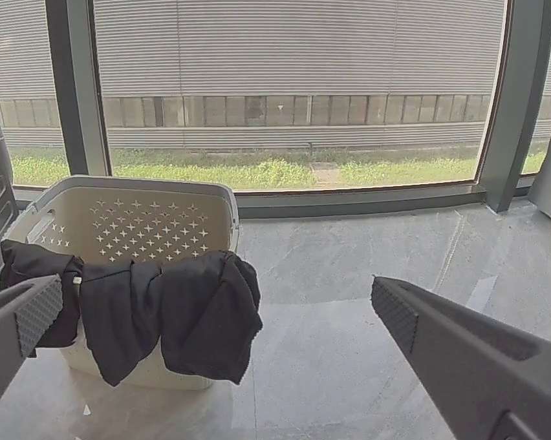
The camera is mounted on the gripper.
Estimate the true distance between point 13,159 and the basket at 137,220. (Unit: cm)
72.1 cm
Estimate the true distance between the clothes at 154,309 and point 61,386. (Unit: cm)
38.1 cm
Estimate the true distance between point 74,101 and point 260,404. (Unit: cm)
86.0 cm
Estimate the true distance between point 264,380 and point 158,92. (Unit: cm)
82.5 cm
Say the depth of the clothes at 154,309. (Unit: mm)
460 mm
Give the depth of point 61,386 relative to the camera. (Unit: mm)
608 mm
